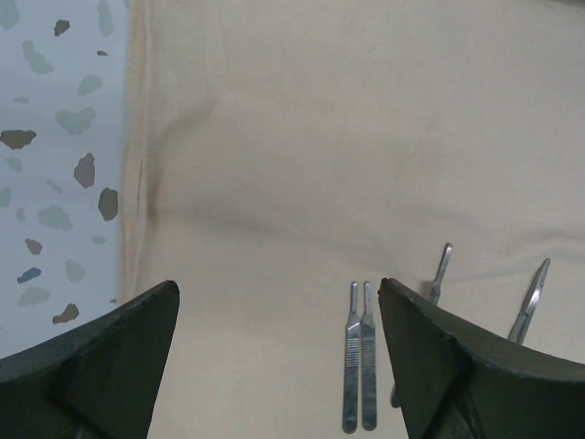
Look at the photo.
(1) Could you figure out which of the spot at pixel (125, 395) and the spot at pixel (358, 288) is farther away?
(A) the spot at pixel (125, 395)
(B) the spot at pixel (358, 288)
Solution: B
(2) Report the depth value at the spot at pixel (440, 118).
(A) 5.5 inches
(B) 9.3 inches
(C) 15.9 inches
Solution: B
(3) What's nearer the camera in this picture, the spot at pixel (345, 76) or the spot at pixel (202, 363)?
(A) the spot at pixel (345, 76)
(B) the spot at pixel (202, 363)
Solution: A
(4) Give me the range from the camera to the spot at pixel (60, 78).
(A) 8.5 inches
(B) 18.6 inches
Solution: A
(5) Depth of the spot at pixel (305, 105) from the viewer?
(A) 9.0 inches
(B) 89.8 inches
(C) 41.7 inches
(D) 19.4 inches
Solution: A
